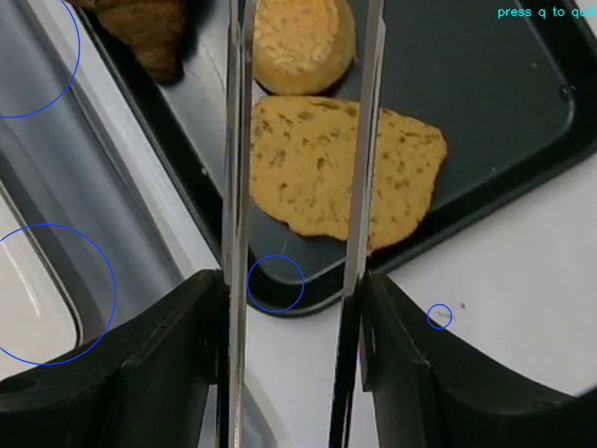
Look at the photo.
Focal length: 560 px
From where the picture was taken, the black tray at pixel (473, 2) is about 32.5cm away.
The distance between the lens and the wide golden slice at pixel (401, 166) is 30.4cm.
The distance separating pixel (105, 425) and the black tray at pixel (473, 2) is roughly 32.3cm.
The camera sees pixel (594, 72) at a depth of 30.6cm.
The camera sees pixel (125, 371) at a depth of 8.3cm.
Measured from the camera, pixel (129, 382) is 8.2cm away.
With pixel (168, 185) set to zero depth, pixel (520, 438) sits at -29.0cm.
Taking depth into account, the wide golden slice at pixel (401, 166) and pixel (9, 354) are 24.0cm apart.
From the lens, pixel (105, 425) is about 7.3cm away.
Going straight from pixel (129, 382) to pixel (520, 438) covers 5.7cm.
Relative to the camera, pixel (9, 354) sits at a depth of 31.6cm.
